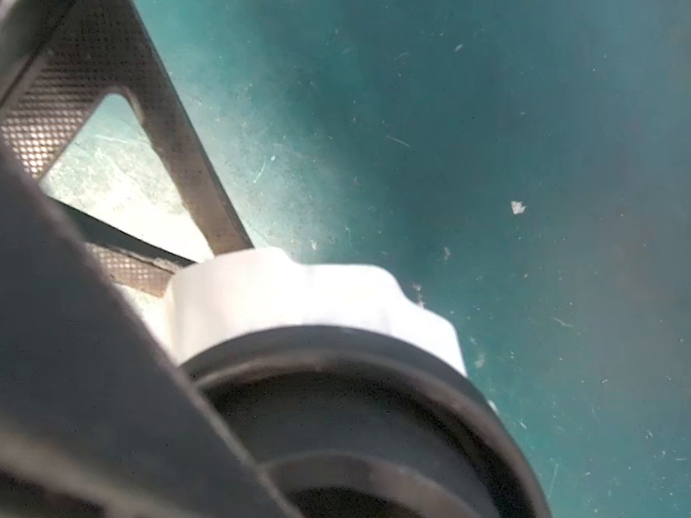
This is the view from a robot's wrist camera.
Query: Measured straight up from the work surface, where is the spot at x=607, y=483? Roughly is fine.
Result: Relative to the work surface, the height of the spot at x=607, y=483 is 0 cm.
